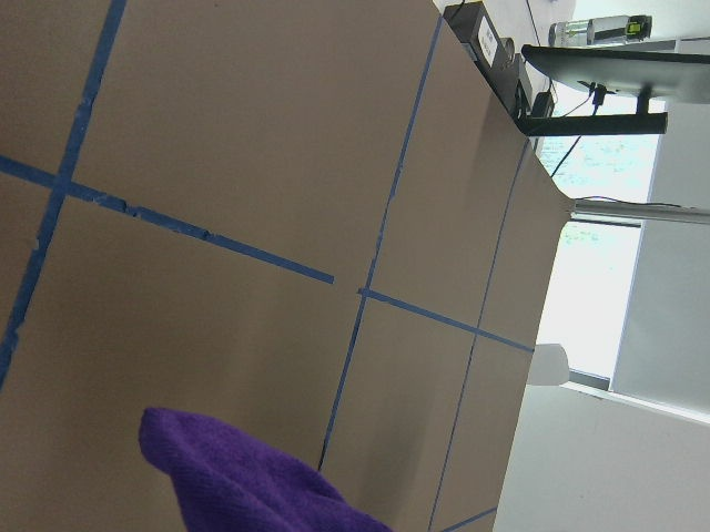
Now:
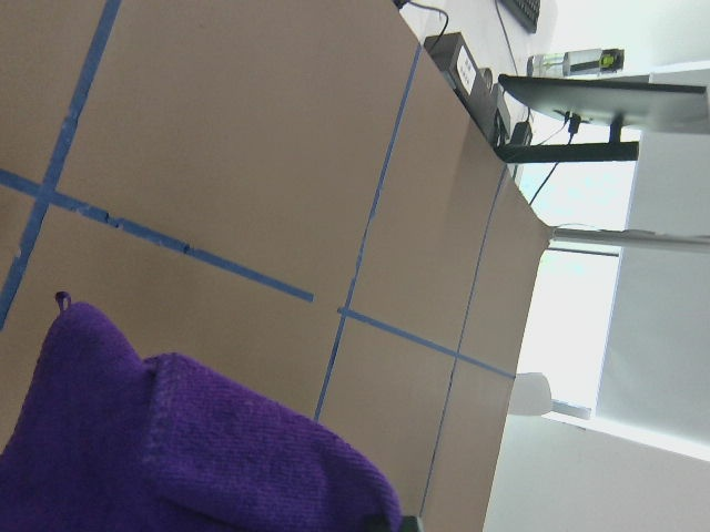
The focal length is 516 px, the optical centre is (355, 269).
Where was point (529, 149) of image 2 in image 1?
[551, 121]
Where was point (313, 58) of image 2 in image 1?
[330, 33]
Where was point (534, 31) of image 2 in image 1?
out of view
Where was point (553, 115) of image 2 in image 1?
[577, 87]
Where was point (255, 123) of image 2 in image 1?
[272, 104]
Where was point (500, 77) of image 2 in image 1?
[523, 47]
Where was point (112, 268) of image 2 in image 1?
[131, 258]
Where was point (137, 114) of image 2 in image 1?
[151, 99]
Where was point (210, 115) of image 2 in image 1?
[226, 97]
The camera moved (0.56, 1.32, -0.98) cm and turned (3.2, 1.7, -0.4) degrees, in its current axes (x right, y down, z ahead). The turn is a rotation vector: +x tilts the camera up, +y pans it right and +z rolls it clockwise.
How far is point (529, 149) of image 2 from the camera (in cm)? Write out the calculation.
In image 1: (551, 121)
Lens distortion: small
With the camera's turn undone = (551, 121) rotated by (-3.2, -1.7, 0.4) degrees = (532, 154)
Disparity in y = 154 − 149 = 5 px, too small to triangulate
Estimated depth ≈ 113.9 cm
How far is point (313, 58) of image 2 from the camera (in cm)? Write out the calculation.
In image 1: (330, 33)
Lens distortion: small
With the camera's turn undone = (330, 33) rotated by (-3.2, -1.7, 0.4) degrees = (317, 66)
Disparity in y = 66 − 58 = 8 px, too small to triangulate
Estimated depth ≈ 57.3 cm
